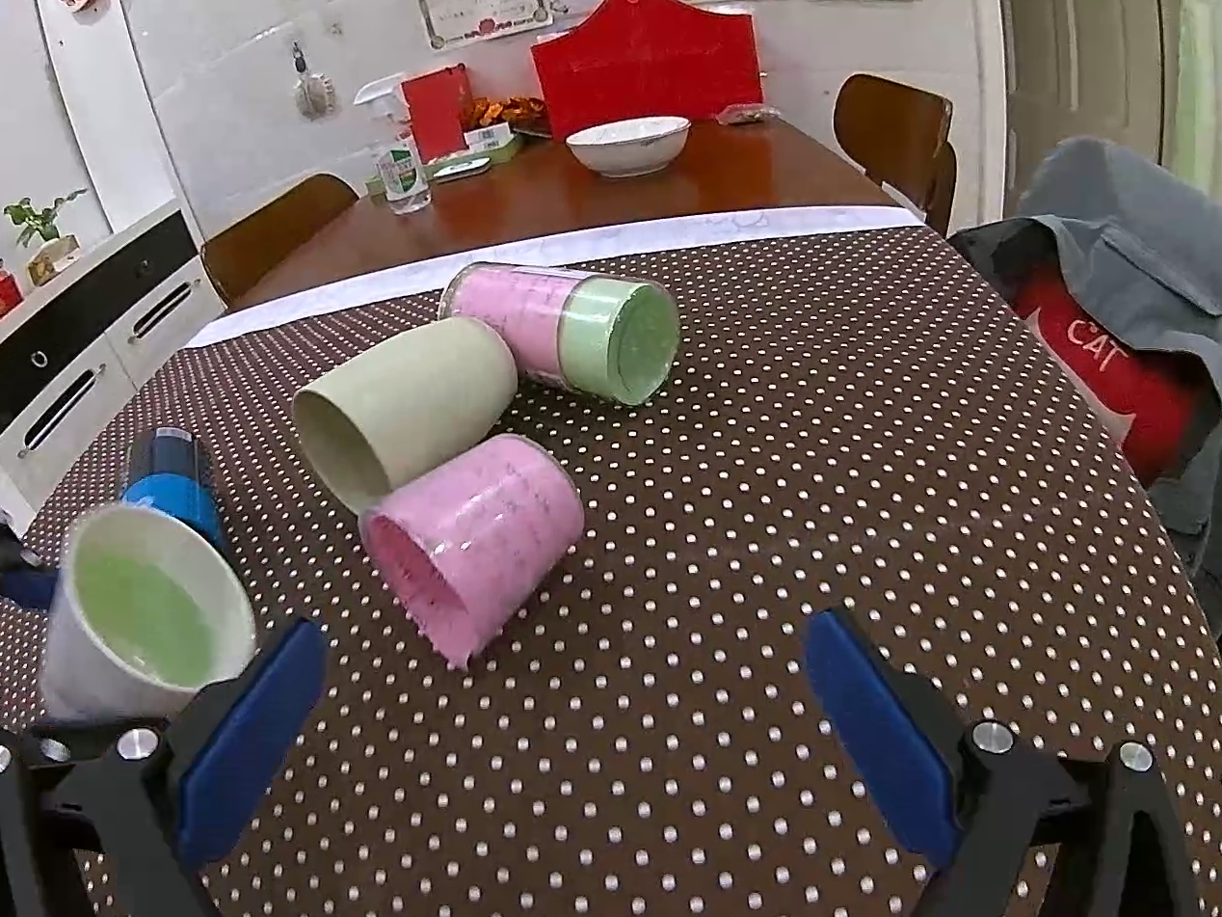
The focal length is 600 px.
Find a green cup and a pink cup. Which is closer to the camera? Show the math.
Green cup: pixel (620, 334), depth ≈ 28.8 cm
Pink cup: pixel (464, 543), depth ≈ 19.8 cm
Depths: 19.8 < 28.8
Answer: pink cup
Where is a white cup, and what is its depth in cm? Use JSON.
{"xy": [148, 617], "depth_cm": 16.2}
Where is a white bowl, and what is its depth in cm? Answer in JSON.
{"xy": [630, 147], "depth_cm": 66.4}
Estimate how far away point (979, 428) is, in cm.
24.7
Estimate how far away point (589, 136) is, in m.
0.768
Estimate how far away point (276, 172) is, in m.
1.290
